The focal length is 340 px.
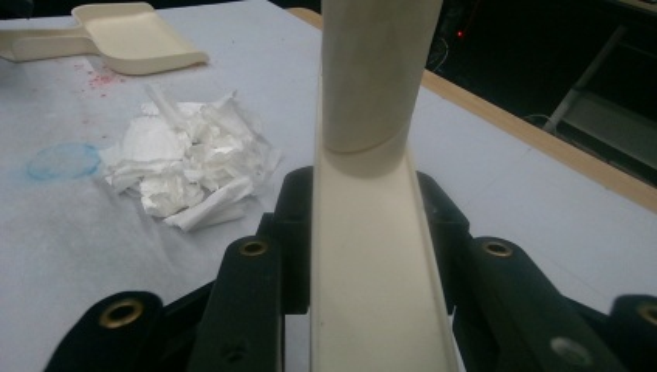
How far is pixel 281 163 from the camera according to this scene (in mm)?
289

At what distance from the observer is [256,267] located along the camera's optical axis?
0.066 m

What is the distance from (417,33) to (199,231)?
199mm

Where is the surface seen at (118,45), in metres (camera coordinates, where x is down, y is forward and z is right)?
(-0.167, 0.395, -0.247)

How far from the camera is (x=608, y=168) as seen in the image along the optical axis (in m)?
0.400

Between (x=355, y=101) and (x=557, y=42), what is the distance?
1663mm

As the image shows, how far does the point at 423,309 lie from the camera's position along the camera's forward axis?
0.223 ft

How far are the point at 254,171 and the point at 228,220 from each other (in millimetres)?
43

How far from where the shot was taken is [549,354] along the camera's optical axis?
0.047 m

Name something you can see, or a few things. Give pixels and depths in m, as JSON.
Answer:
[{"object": "brush", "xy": [371, 256], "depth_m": 0.076}]

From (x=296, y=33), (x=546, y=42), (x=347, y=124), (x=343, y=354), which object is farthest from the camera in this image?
(x=546, y=42)

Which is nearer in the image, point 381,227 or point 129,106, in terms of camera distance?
point 381,227

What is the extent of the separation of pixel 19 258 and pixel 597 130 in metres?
1.714

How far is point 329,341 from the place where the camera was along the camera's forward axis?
0.064 meters

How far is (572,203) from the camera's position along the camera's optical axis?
0.310m

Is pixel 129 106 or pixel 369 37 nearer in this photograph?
pixel 369 37

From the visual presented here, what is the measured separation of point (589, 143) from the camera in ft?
4.481

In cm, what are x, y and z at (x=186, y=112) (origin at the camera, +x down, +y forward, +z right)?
(-6.1, 27.2, -11.4)
